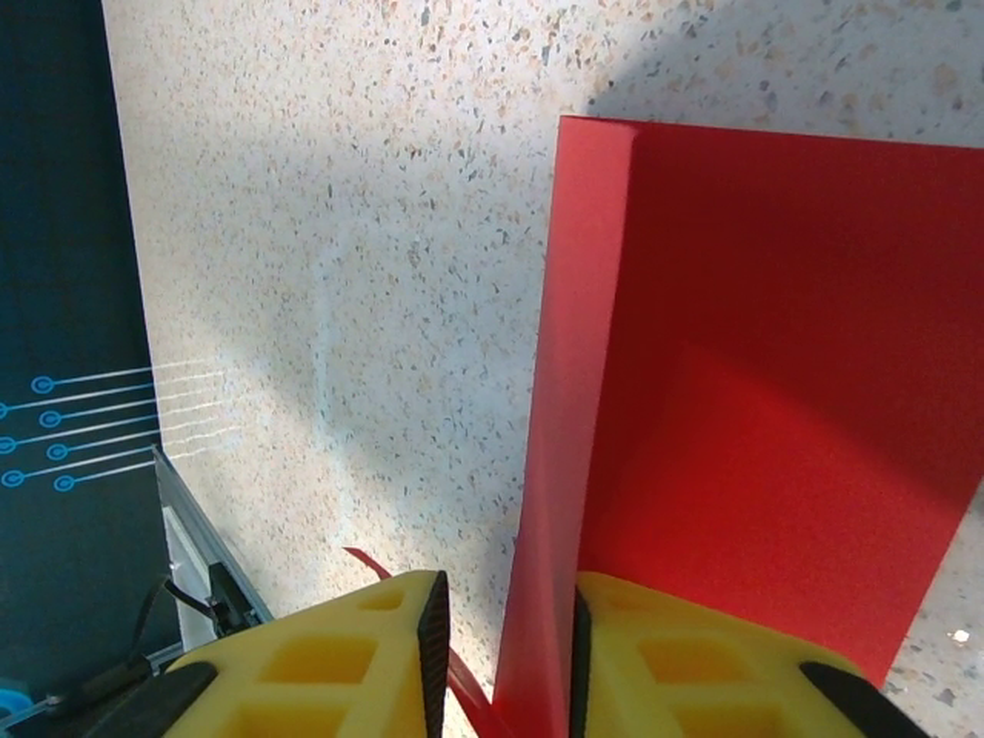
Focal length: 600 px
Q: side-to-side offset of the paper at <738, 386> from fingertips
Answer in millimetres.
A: My estimate is 43 mm right.
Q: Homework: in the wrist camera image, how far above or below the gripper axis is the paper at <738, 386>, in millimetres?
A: Move 22 mm up.
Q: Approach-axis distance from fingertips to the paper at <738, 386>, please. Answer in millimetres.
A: It's 29 mm.
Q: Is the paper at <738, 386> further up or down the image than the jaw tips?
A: In the image, the paper at <738, 386> appears further up.
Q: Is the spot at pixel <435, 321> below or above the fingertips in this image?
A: In the image, the spot at pixel <435, 321> is above the fingertips.
